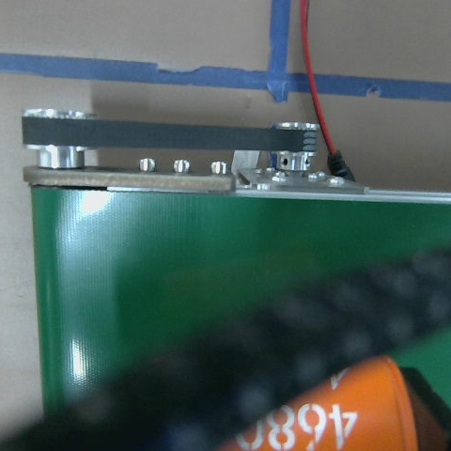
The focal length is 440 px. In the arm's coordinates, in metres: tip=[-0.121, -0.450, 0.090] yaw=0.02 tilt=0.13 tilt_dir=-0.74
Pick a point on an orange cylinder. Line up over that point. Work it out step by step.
Orange cylinder: pixel (358, 411)
Spot straight below the gripper: (264, 383)
Gap right in the picture ~ 0.025 m
Gap up in the picture ~ 0.005 m (measured parallel to the ground, though from here the point appears below the landing spot)
Picture right, in the arm's axes = (cos(yaw), sin(yaw)) = (cos(0.02), sin(0.02)) = (1.000, 0.020)
Picture up, in the arm's axes = (-sin(yaw), cos(yaw)) = (-0.020, 1.000)
Move = gap right * picture right + gap up * picture up = 0.025 * (1.000, 0.020) + 0.005 * (-0.020, 1.000) = (0.025, 0.005) m
Goal = tip + move = (-0.121, -0.450) + (0.025, 0.005) = (-0.096, -0.445) m
Distance to move = sqrt(0.025**2 + 0.005**2) = 0.025 m
Already lined up (within 0.02 m)? 0.025 >= 0.02, so no
